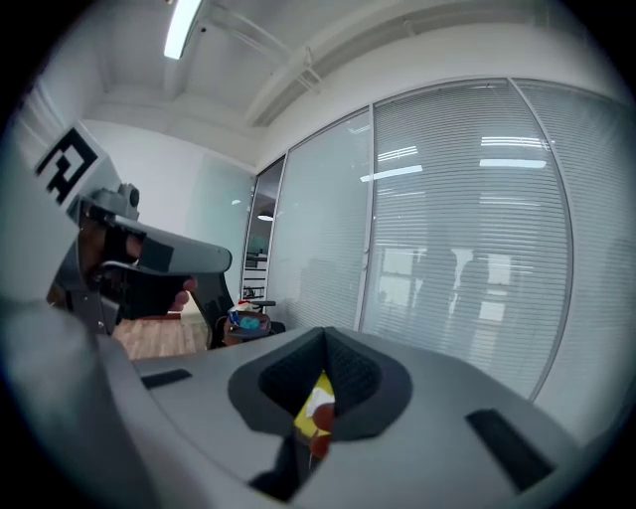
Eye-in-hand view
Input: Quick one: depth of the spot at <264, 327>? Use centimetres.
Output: About 92.8 centimetres from the camera.
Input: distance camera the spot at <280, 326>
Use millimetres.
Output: 1256 millimetres, roughly.
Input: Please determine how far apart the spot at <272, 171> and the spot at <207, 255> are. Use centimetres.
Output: It comes to 238.8 centimetres.
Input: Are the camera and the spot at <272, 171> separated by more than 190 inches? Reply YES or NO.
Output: NO
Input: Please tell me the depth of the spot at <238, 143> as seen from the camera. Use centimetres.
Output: Its depth is about 206.0 centimetres.
